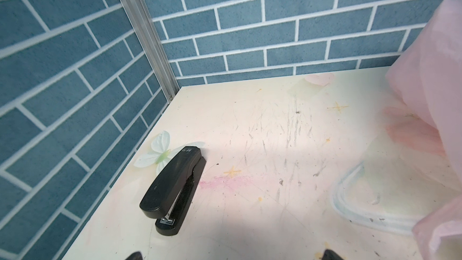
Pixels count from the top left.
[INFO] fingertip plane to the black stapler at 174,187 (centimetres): 10
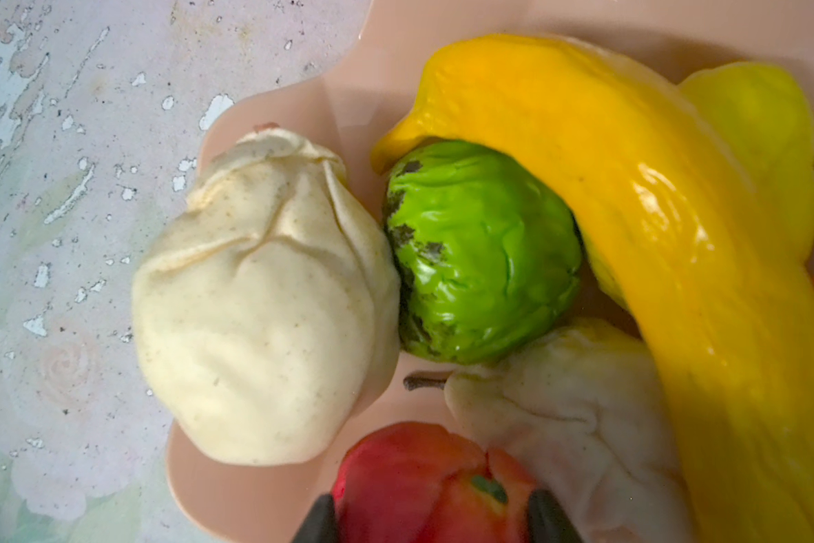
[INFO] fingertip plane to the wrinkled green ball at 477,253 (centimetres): 4
